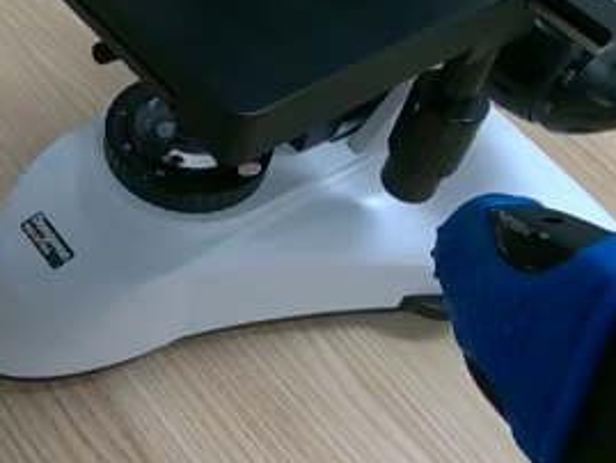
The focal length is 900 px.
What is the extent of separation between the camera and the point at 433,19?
0.235 m

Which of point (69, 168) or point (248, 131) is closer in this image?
point (248, 131)

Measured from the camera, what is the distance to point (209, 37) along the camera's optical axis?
0.213 m

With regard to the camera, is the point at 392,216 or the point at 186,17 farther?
the point at 392,216

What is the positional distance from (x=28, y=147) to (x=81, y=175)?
0.096 m

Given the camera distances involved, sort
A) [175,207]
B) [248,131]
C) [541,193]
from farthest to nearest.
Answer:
[541,193]
[175,207]
[248,131]

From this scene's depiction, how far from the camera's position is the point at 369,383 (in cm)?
37.9

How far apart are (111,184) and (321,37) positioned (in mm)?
131

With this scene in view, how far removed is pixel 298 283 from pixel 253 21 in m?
0.157

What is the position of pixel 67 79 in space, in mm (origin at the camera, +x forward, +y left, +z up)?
(445, 122, 78)

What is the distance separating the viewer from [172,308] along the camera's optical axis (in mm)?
334

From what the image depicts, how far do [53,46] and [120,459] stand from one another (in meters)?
0.230

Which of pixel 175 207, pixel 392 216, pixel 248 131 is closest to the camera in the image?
pixel 248 131

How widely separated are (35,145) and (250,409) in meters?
0.163

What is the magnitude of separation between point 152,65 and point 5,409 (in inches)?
7.01

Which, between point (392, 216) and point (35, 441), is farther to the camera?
point (392, 216)

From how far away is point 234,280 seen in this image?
0.344m

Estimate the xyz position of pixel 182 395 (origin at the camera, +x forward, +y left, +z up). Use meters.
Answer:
(0.354, 0.050, -0.065)

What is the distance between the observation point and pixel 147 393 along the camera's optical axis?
13.81 inches

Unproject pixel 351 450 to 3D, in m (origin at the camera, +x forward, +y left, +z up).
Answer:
(0.359, -0.016, -0.085)

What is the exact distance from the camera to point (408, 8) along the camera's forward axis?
0.235m

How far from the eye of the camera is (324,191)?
36.3 cm

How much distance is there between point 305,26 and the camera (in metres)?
0.222
